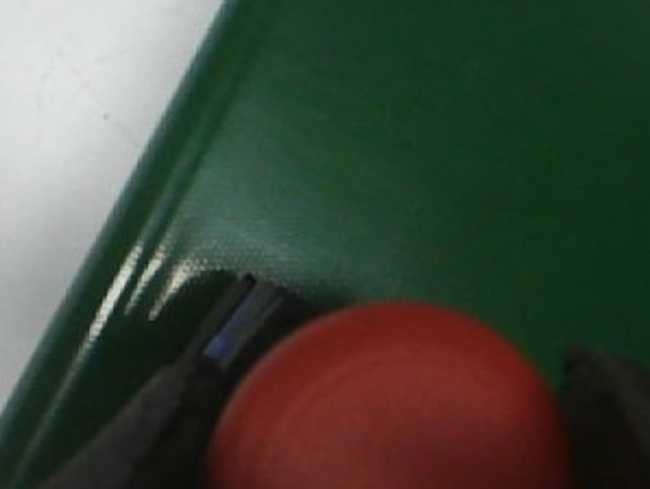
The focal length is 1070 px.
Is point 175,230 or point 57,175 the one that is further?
point 57,175

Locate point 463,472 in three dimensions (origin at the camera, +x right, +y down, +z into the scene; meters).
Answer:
(0.014, 0.023, 0.108)

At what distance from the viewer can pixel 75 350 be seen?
0.572ft

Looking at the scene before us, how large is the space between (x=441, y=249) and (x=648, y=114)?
0.159ft

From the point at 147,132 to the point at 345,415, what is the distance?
148 millimetres

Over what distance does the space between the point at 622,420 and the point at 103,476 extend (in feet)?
0.162

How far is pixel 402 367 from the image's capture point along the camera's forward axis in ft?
0.364

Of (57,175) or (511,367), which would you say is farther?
(57,175)

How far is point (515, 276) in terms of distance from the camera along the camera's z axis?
190 millimetres

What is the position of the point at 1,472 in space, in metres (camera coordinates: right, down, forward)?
(-0.050, 0.035, 0.172)

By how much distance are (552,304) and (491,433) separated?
0.086m

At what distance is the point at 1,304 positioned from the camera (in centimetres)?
23.6

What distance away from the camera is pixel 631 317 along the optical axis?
0.196 meters

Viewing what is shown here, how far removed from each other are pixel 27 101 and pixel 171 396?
0.141 meters

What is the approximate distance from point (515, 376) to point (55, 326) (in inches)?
3.59

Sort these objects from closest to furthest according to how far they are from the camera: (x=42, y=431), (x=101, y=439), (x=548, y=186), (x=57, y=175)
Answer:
1. (x=101, y=439)
2. (x=42, y=431)
3. (x=548, y=186)
4. (x=57, y=175)

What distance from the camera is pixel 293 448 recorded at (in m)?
0.108

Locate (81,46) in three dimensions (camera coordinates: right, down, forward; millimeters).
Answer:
(-54, -44, 241)

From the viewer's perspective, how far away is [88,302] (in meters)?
0.176

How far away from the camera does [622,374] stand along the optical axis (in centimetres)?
11.4

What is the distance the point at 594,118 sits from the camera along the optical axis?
0.195 metres

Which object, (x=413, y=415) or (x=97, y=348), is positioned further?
(x=97, y=348)

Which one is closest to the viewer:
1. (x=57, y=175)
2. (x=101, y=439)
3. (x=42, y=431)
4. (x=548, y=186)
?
(x=101, y=439)
